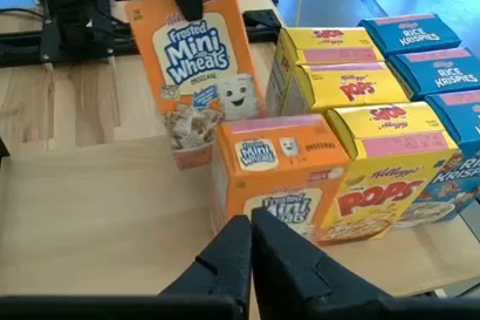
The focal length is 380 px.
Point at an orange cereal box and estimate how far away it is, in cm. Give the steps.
Pixel: (199, 66)
Endpoints: (151, 84), (250, 51)
Apparent size = sqrt((250 - 151)^2 + (84 - 51)^2) = 104 px
Physical size: about 7.5 cm
Depth = focal length * physical size / apparent size = 380 * 7.5 / 104 = 27.4 cm
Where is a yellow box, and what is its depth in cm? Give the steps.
Pixel: (310, 46)
Endpoints: (270, 76), (363, 29)
Apparent size = sqrt((363 - 270)^2 + (76 - 29)^2) = 104 px
Physical size: about 8.2 cm
Depth = focal length * physical size / apparent size = 380 * 8.2 / 104 = 30.0 cm
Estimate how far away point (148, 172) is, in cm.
35.2
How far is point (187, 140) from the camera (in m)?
0.301
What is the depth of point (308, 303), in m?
0.059
